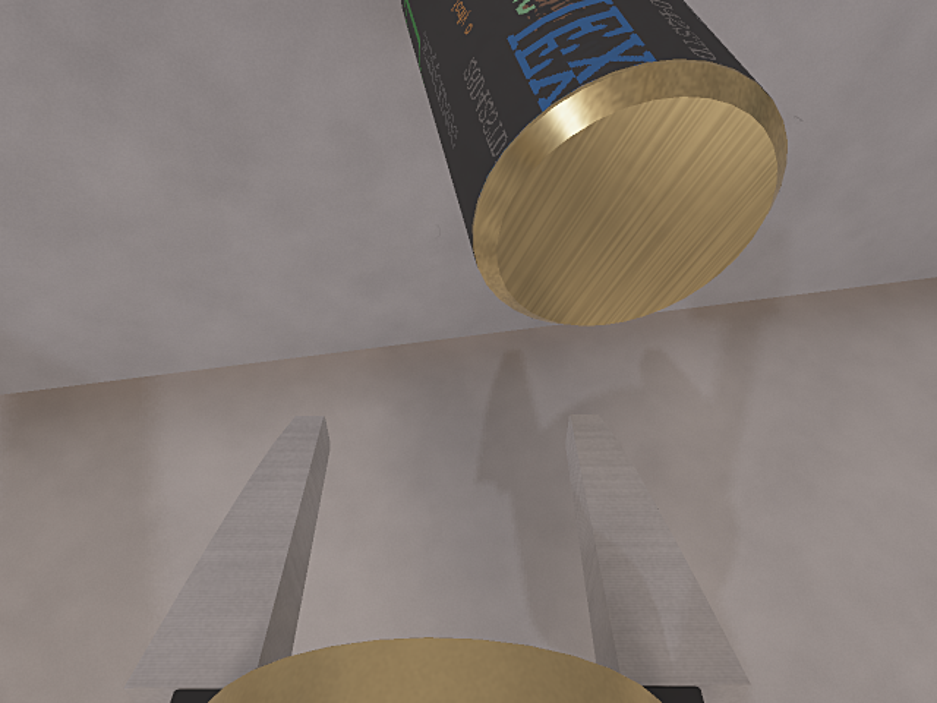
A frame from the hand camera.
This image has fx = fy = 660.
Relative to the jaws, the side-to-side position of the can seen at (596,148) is 28 millimetres right.
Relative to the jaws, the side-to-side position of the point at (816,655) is 151 millimetres right.
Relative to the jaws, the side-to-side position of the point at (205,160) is 89 millimetres left.
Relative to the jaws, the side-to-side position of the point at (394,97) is 20 millimetres left.
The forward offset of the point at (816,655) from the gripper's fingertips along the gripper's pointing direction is 17 millimetres.
